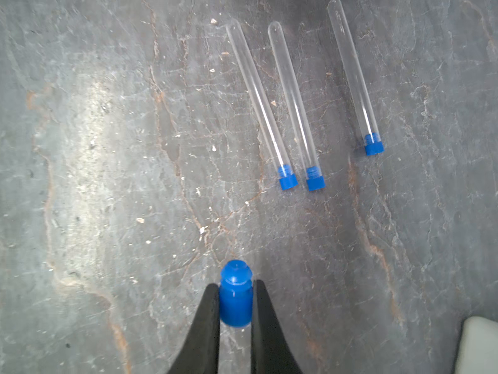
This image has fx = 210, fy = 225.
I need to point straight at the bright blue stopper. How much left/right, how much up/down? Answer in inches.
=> Shift it 0.1 in right and 0.3 in up.
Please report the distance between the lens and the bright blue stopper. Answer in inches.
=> 3.5 in.
